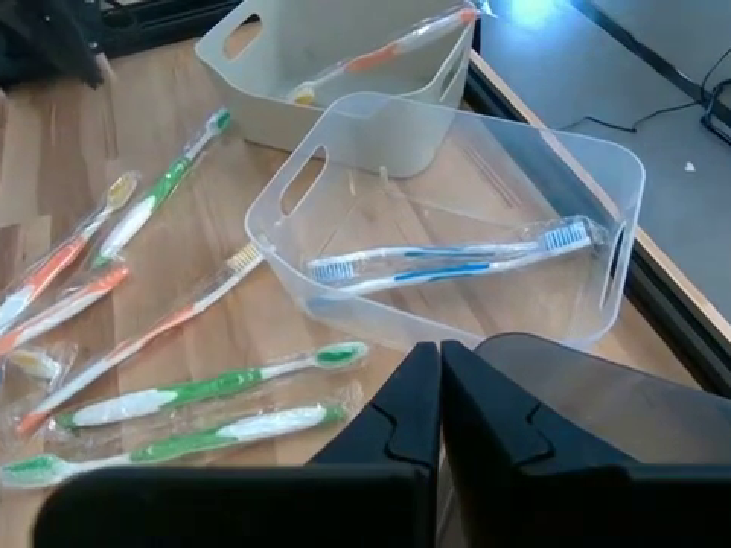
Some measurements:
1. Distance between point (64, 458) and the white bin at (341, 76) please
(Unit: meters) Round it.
About 0.34 meters.
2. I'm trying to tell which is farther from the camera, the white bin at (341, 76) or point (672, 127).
Point (672, 127).
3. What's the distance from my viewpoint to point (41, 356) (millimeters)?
About 322 millimeters.
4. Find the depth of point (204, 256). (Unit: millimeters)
About 366 millimeters.
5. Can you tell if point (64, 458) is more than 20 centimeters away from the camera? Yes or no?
Yes.
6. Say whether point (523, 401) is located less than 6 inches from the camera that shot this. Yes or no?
Yes.
